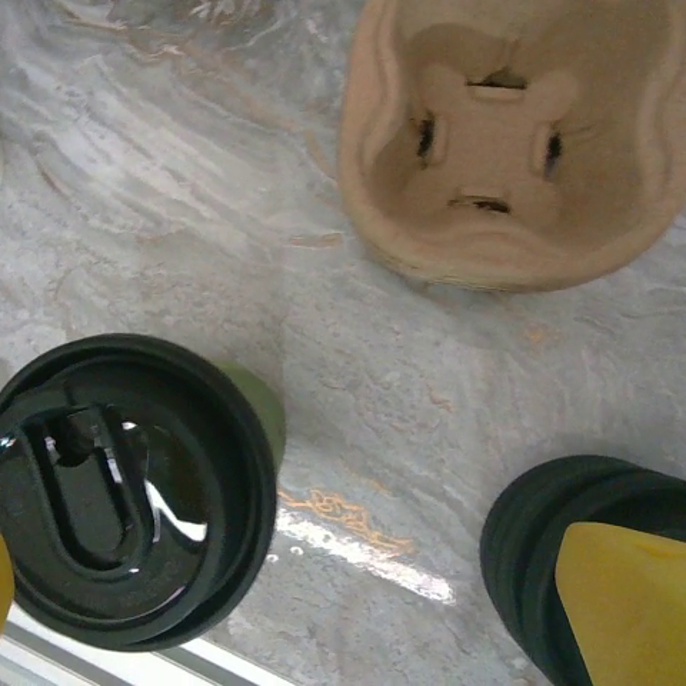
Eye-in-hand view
- Which half of a non-mirrored copy of this photo contains the takeout coffee, left or right?
= left
- If the frame were rotated by two half-turns, where would the cup carrier sit relative to the takeout coffee, left or right?
= right
- Would tapping the cup carrier from the left move it closer to the middle of the image?
= no
